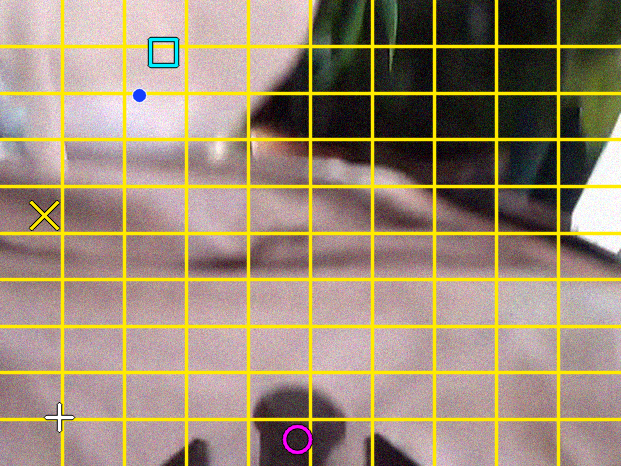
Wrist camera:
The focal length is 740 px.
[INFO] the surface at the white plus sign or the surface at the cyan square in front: the surface at the white plus sign
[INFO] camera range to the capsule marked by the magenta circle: 265 mm
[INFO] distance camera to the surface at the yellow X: 411 mm
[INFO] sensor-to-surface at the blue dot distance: 443 mm
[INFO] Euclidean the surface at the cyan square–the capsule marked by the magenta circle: 260 mm
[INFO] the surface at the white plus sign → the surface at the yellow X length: 153 mm
